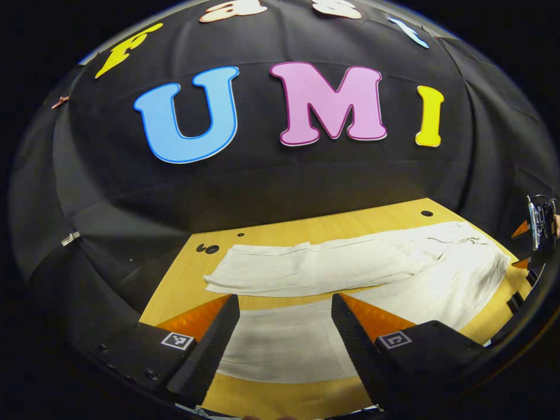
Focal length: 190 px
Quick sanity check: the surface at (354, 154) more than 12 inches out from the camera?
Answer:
Yep
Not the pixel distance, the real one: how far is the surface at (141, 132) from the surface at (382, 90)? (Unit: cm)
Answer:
About 77.0 centimeters
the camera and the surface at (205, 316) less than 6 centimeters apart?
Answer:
Nope
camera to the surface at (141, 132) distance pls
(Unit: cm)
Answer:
About 42.3 centimeters
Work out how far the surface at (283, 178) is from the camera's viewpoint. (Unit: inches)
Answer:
About 23.2 inches
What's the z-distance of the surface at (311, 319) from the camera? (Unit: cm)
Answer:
About 31.7 centimeters
